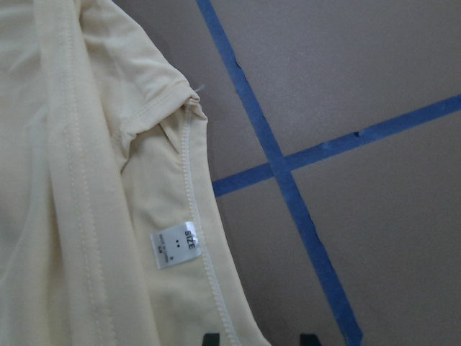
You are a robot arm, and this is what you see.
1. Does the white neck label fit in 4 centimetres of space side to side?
Yes.
